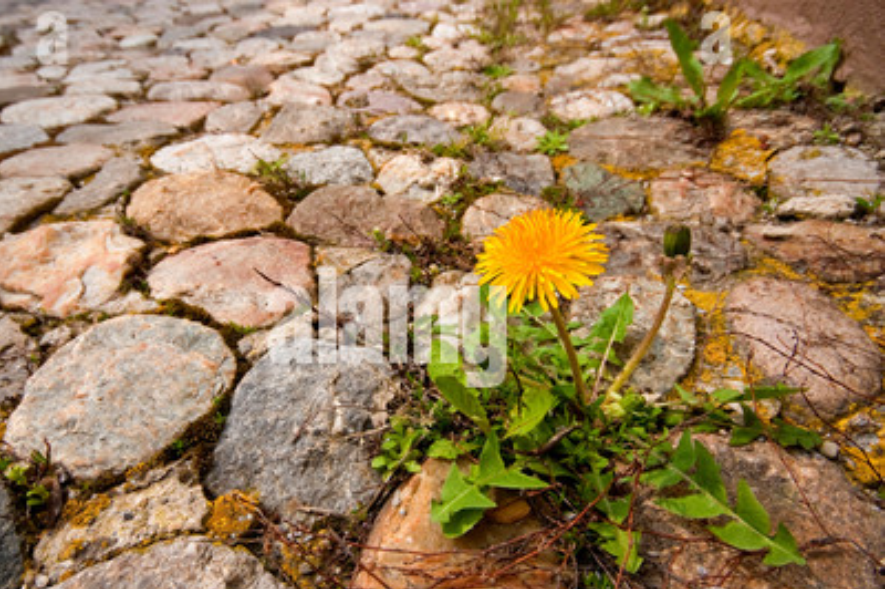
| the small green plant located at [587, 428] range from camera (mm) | 224 |
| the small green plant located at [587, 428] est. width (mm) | 148 |
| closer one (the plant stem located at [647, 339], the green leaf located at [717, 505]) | green leaf |
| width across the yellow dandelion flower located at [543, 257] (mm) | 46 |
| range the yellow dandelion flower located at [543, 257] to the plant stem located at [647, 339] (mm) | 57 |
